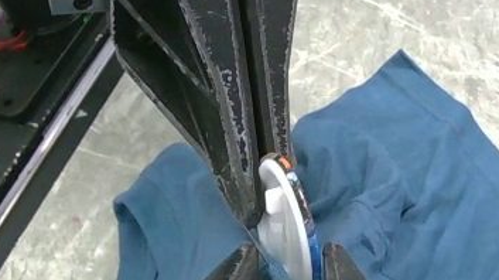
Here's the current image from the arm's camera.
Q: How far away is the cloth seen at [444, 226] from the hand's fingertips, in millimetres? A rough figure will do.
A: About 186 mm.
